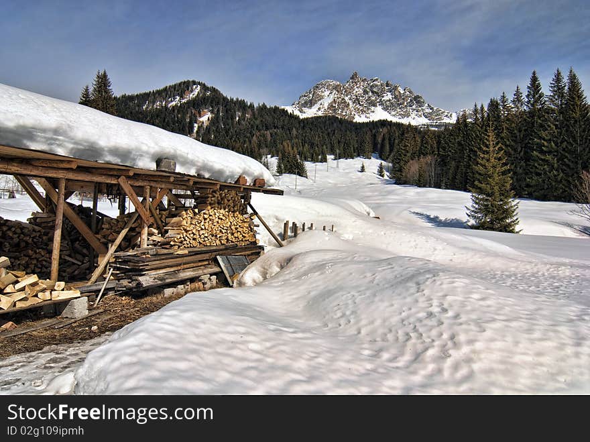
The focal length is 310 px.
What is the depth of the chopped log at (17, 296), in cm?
557.4
